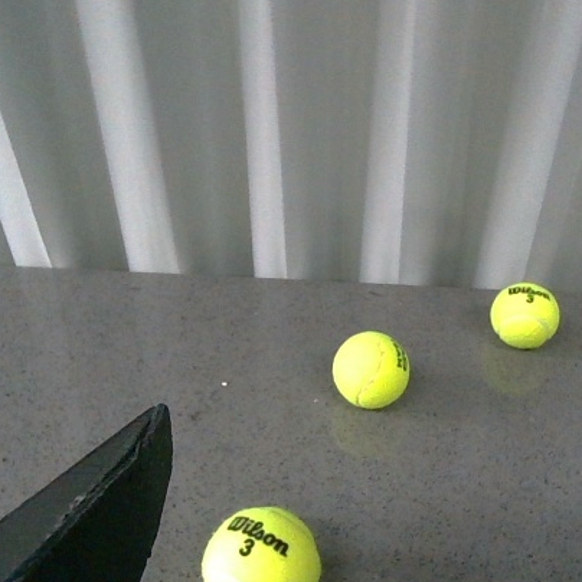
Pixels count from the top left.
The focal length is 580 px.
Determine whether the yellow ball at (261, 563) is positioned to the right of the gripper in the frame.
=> No
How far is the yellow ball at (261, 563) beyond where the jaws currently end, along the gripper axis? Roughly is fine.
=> Roughly 5 inches.
